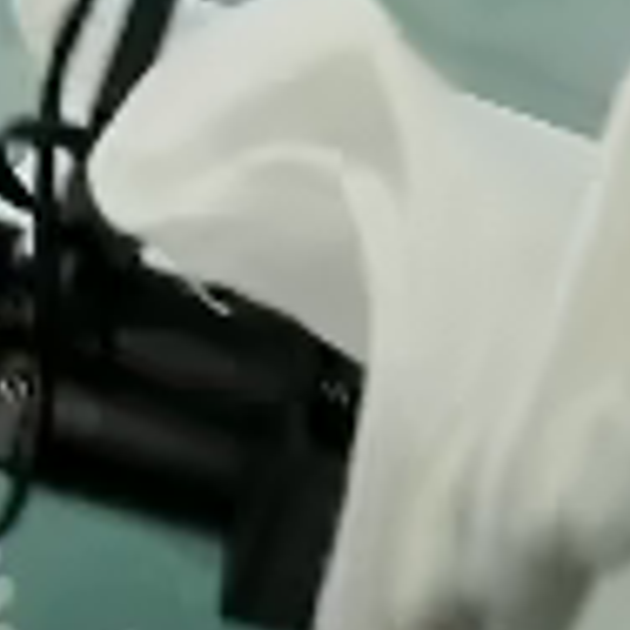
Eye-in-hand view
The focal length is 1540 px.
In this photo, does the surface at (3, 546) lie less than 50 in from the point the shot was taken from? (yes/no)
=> Yes
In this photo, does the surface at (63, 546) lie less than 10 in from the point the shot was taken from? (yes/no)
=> No
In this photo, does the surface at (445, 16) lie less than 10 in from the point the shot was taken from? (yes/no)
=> No
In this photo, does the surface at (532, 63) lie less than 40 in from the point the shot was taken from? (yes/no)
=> Yes
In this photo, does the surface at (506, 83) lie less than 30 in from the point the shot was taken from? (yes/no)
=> Yes
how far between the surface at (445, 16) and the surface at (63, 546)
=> 248 mm
